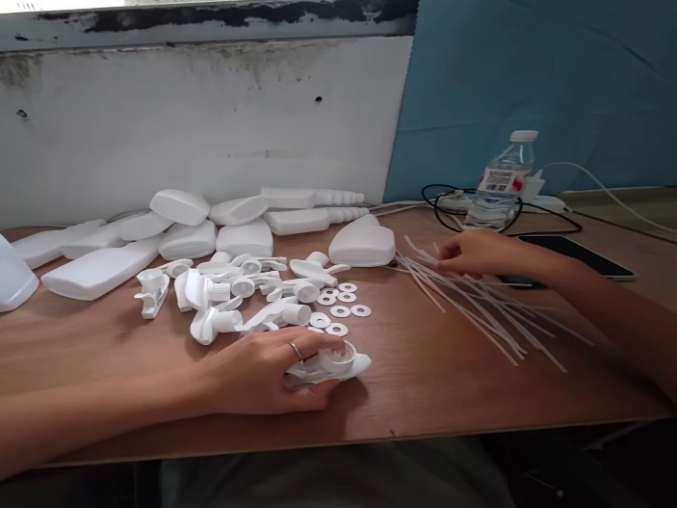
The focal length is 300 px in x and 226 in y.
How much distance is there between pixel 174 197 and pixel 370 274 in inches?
14.02

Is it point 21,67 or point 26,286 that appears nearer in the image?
point 26,286

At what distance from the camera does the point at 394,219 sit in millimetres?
693

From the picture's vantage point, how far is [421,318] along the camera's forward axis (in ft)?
1.299

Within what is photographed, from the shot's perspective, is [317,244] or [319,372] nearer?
[319,372]

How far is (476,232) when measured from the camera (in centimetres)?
39.2

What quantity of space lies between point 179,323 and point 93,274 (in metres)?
0.168

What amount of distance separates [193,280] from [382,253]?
270 millimetres

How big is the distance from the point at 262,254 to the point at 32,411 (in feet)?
1.146

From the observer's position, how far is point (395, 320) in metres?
0.391

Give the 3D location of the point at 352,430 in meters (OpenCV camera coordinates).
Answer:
(0.009, 0.189, 0.259)

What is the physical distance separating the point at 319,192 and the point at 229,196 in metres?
0.215

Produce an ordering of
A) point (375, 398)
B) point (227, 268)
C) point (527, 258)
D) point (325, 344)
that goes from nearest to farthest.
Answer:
1. point (325, 344)
2. point (375, 398)
3. point (527, 258)
4. point (227, 268)

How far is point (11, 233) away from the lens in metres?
0.542

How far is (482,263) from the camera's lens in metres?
0.359

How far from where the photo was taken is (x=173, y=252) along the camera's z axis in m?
0.467

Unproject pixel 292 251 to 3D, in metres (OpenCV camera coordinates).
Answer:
(-0.083, -0.005, 0.539)

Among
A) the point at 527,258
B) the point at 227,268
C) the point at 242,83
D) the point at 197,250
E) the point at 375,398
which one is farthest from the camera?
the point at 242,83

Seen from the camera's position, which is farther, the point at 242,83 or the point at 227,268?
the point at 242,83

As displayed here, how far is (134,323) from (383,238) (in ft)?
1.278

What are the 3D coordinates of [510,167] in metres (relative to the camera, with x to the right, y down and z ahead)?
(0.267, -0.185, 0.565)

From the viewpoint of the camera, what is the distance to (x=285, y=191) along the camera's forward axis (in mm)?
615

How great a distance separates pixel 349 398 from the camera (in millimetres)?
284
